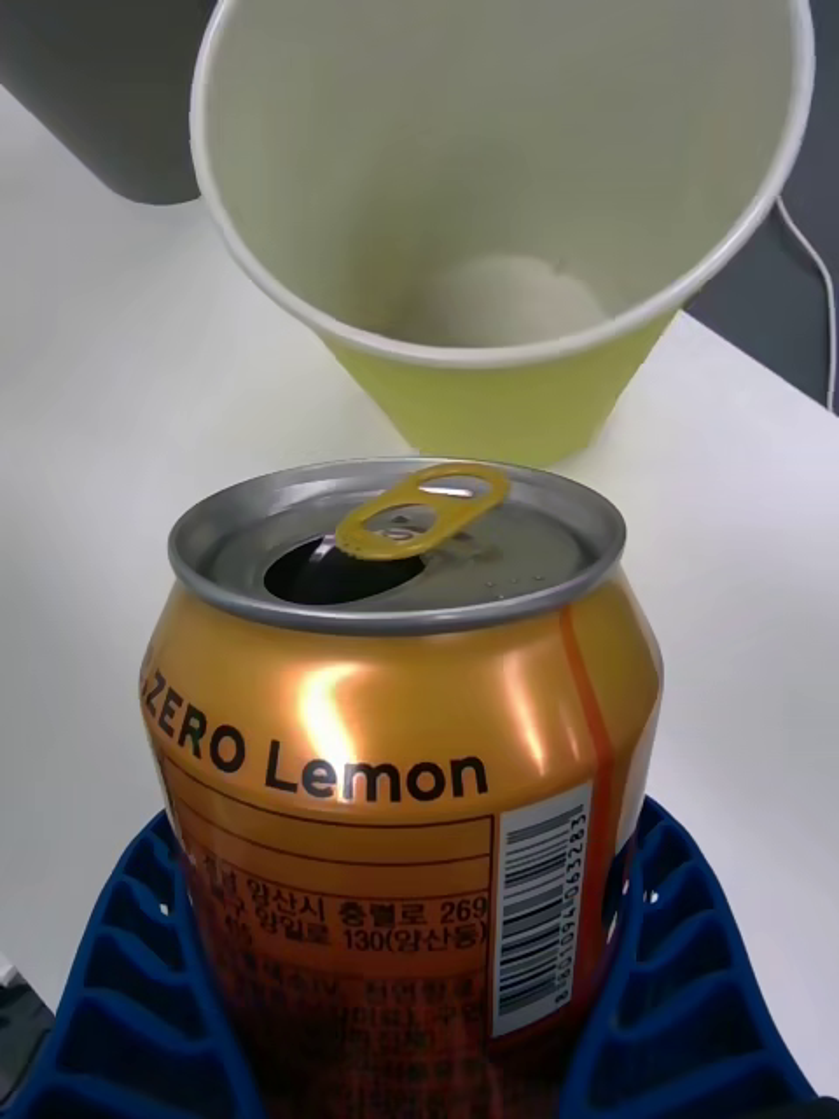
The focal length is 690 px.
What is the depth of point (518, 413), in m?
0.274
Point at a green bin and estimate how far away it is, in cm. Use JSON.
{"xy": [509, 264], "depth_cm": 45.4}
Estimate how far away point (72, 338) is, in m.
0.515
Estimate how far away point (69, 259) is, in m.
0.528
